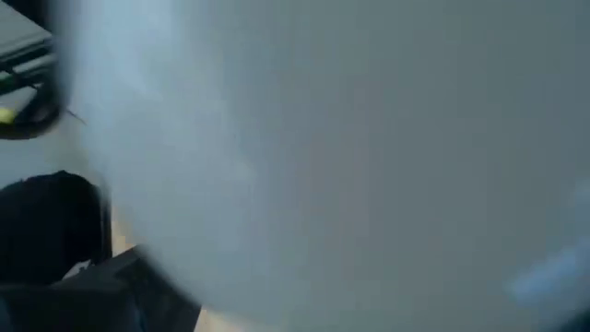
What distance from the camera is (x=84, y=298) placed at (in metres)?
0.048
